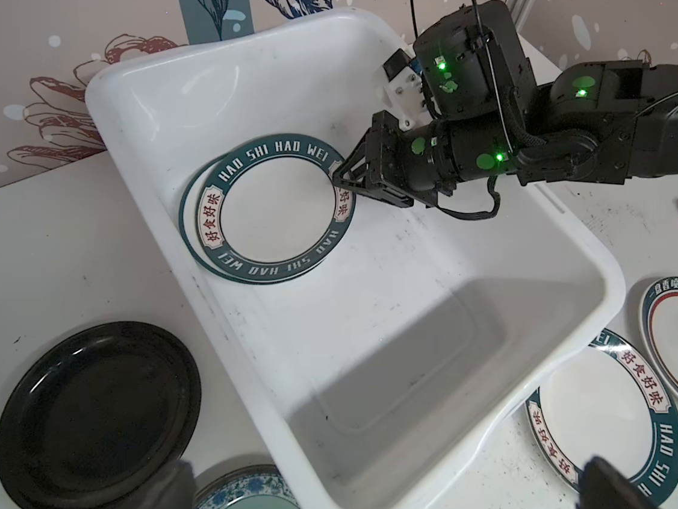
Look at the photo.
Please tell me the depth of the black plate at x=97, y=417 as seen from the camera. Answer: Roughly 35.1 cm.
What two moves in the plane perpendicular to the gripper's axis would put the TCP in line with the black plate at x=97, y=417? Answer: The gripper should go 24.5 cm left and 19.5 cm down.
